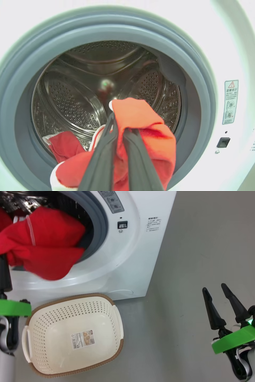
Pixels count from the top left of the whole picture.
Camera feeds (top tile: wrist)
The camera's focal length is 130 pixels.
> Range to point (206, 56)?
0.156 meters.
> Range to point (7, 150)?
0.147 meters.
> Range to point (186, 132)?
0.232 meters.
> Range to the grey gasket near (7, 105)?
0.128 meters.
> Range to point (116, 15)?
0.119 meters.
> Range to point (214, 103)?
0.182 meters.
